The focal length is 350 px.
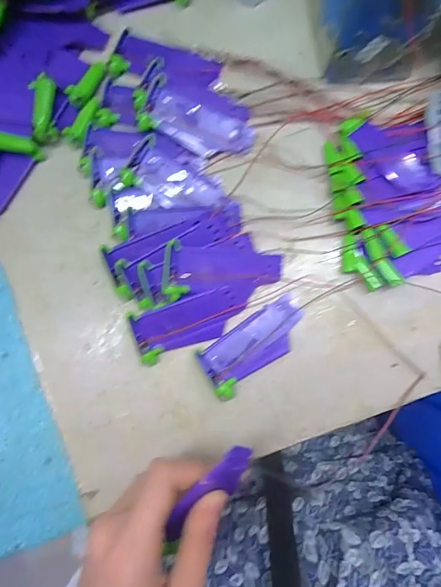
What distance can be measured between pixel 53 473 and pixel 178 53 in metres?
0.349

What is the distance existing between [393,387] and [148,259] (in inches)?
8.20

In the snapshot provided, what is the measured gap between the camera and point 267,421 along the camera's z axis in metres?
0.268

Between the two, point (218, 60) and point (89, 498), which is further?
point (218, 60)

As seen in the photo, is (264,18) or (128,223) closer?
(128,223)

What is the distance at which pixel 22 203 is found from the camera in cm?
28.5

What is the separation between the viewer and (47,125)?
27.9 centimetres

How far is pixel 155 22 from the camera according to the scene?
11.96 inches

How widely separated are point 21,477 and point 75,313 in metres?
0.127

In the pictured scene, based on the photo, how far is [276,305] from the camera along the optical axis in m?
0.276

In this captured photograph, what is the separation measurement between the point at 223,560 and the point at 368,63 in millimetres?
448

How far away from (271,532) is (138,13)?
474 millimetres

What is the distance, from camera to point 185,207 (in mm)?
280

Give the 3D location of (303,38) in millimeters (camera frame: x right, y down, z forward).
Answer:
(71, -218, 304)

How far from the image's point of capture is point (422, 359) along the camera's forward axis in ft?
0.893

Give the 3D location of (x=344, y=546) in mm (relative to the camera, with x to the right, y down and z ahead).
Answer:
(103, 210, 294)

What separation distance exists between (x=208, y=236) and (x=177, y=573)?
0.209 metres

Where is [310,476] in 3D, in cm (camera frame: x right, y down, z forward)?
(9.4, 19.3, 37.3)

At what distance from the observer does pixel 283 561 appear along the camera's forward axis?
305mm

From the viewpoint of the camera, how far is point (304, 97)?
296 mm
